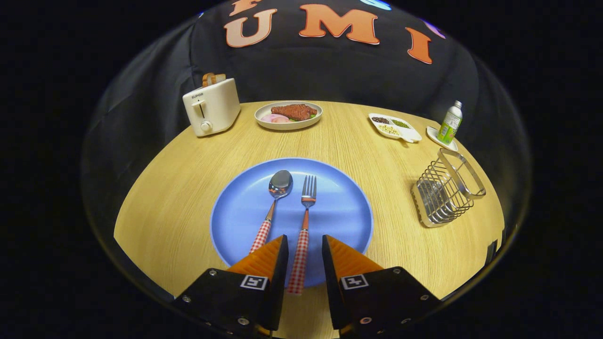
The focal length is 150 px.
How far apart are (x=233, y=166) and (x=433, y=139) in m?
0.573

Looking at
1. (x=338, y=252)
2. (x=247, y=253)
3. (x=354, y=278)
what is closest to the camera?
(x=354, y=278)

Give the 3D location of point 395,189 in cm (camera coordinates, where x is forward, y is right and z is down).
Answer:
(23.5, 15.5, 2.6)

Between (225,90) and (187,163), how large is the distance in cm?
24.0

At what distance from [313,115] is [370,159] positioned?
0.231 meters

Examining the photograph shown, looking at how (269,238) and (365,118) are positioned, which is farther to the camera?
(365,118)

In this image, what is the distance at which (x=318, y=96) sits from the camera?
61.2cm

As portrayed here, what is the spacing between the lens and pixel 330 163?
28.3 centimetres

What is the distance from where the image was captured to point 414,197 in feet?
0.720

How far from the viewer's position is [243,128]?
1.293 feet

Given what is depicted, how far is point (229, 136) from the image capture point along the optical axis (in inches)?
14.29

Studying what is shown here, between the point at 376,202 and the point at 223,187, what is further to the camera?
the point at 223,187

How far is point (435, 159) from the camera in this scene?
296 millimetres

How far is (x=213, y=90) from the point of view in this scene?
0.270 meters

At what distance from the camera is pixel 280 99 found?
0.648m

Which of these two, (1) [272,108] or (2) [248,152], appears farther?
(1) [272,108]

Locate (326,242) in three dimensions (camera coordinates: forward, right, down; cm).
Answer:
(13.0, 1.9, 7.1)

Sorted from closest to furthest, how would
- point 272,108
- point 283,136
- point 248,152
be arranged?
point 248,152 → point 283,136 → point 272,108

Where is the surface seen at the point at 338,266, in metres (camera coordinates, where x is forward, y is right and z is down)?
(0.085, 0.023, 0.070)

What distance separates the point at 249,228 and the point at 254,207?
0.036 meters

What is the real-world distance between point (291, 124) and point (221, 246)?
314 mm

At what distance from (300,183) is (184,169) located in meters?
0.269

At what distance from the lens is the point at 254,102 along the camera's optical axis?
0.577m
